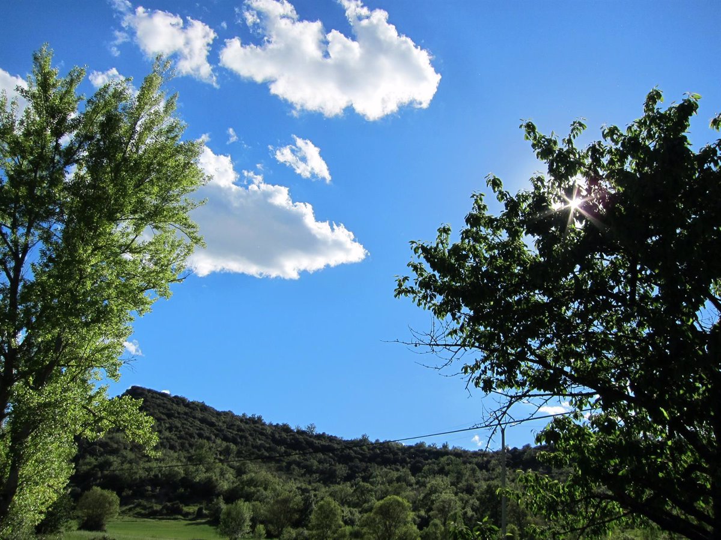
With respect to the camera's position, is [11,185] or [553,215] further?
[11,185]

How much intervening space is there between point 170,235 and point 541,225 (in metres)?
11.4

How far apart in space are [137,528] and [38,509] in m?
54.5

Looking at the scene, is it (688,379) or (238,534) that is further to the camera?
(238,534)

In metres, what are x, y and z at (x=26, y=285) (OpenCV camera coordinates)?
(-7.93, 0.38, 10.10)

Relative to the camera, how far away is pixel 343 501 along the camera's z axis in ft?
229

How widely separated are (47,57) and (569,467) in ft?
50.5

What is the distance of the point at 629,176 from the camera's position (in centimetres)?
481

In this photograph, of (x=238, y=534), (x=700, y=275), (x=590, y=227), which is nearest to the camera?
(x=700, y=275)

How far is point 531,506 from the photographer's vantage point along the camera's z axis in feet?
21.5

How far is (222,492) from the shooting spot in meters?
78.1

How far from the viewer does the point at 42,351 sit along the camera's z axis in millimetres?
10398

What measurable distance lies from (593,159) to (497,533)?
17.5ft

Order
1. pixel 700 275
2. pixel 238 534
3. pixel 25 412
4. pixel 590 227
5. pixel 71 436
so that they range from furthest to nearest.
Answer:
pixel 238 534, pixel 71 436, pixel 25 412, pixel 590 227, pixel 700 275

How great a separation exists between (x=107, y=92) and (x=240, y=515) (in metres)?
59.6

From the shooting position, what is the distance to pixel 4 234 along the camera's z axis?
1043cm

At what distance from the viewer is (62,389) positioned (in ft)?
33.7

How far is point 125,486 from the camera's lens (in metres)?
72.2

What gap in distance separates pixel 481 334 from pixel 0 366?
1105cm

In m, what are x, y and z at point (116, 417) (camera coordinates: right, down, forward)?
(-6.49, 3.93, 11.29)

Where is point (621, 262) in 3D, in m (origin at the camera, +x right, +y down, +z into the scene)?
(3.65, -0.11, 5.95)

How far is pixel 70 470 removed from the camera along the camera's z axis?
1316 cm

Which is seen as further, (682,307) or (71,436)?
(71,436)
